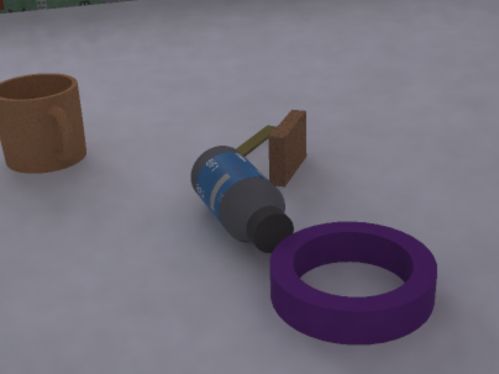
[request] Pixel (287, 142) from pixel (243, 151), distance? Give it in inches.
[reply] 3.3
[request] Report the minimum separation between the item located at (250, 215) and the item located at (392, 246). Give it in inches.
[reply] 0.2
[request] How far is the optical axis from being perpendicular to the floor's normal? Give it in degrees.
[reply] 27
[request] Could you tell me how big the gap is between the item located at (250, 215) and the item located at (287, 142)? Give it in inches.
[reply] 0.9
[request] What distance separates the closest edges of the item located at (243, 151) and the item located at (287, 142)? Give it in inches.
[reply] 1.5
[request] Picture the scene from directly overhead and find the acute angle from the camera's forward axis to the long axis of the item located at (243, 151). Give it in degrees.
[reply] 30
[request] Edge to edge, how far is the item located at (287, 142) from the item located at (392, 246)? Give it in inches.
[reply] 4.2
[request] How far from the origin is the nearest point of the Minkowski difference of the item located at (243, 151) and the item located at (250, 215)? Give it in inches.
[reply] 2.8
